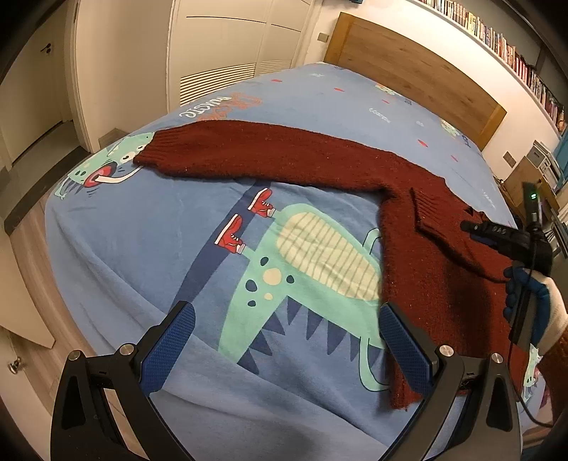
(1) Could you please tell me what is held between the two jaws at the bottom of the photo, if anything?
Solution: Nothing; the jaws are open.
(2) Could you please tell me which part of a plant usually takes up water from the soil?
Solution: The roots usually take up water from the soil.
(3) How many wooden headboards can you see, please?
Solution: One headboard.
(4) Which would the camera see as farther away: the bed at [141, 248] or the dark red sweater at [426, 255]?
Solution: dark red sweater
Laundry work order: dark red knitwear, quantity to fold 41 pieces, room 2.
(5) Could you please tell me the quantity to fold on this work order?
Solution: The quantity to fold is 41 pieces.
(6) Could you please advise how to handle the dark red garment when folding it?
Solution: Grip the fabric gently and smooth it.
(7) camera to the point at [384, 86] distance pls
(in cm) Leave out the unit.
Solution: 121.9
